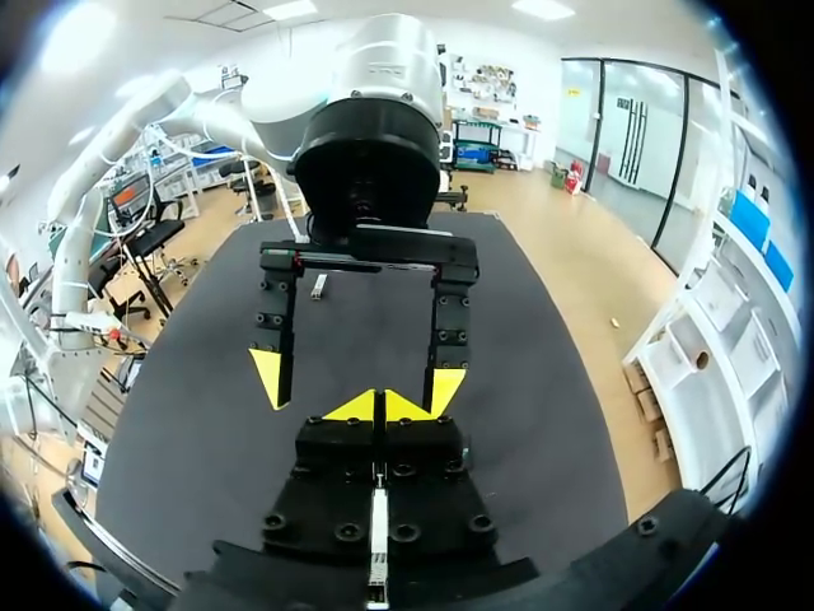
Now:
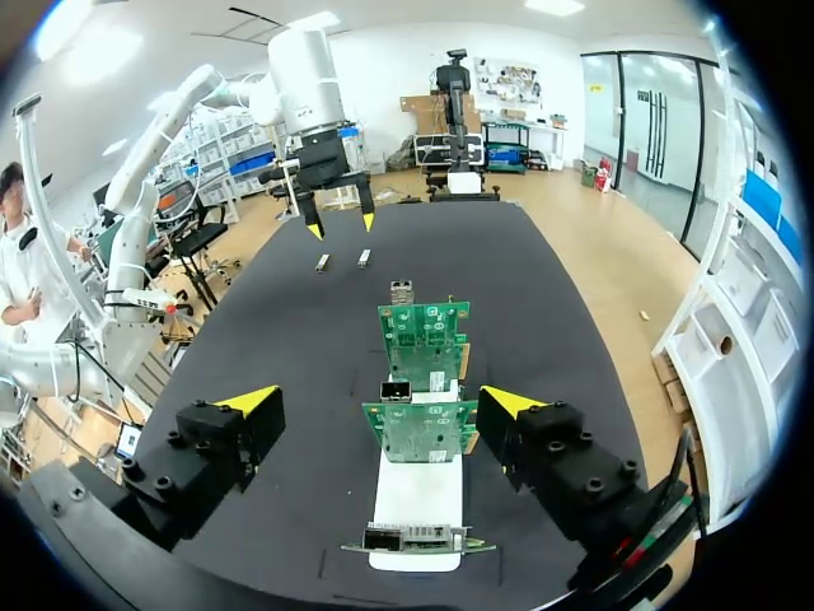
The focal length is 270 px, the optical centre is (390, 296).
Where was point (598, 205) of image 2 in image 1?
[567, 207]
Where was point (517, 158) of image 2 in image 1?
[486, 157]
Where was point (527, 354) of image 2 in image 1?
[513, 420]
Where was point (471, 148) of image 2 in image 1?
[440, 146]
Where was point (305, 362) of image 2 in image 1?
[252, 428]
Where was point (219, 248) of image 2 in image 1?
[177, 246]
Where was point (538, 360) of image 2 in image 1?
[526, 427]
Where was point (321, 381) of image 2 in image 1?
[271, 455]
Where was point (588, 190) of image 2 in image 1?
[557, 192]
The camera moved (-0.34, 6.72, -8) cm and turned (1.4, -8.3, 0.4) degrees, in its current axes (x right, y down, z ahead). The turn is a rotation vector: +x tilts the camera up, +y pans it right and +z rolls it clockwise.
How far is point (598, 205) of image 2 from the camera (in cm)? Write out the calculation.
In image 1: (567, 207)
Lens distortion: too large to triangulate
Estimated depth ≈ 224.7 cm
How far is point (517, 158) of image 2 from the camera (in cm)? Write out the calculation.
In image 1: (486, 157)
Lens distortion: too large to triangulate
Estimated depth ≈ 303.7 cm
